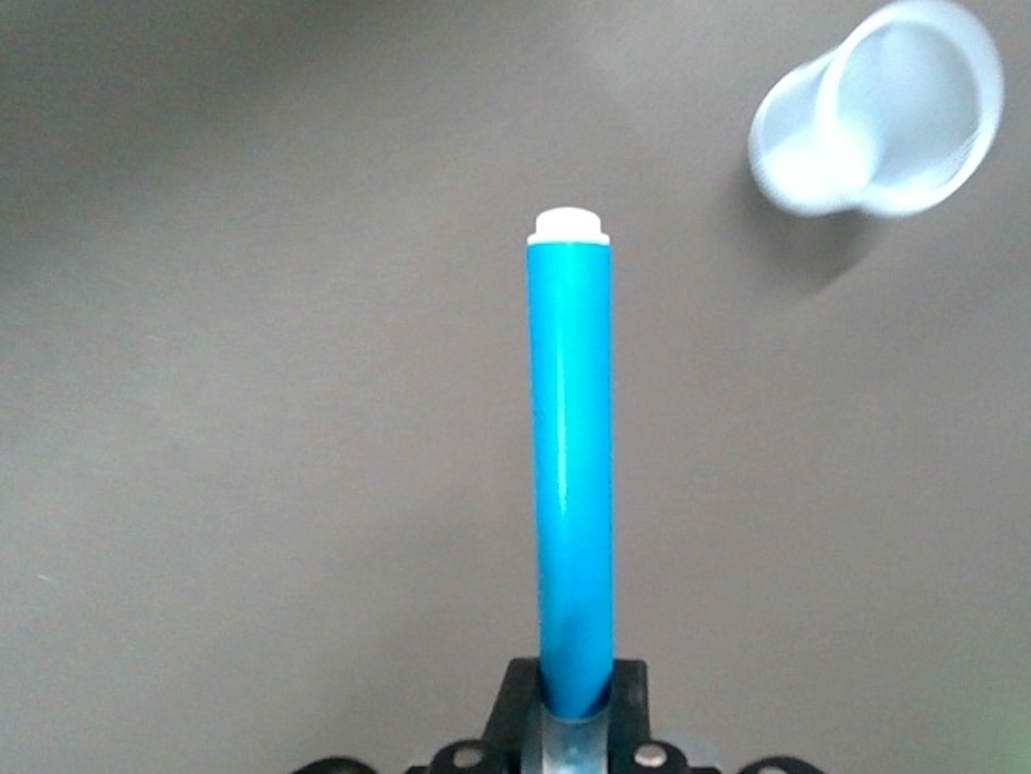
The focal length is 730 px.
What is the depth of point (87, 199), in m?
0.392
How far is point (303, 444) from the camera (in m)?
0.440
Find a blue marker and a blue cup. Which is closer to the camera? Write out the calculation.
Blue marker: at (573, 472), depth ≈ 13.7 cm
Blue cup: at (880, 110), depth ≈ 42.0 cm
Comparison: 13.7 < 42.0
Answer: blue marker
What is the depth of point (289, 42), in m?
0.386
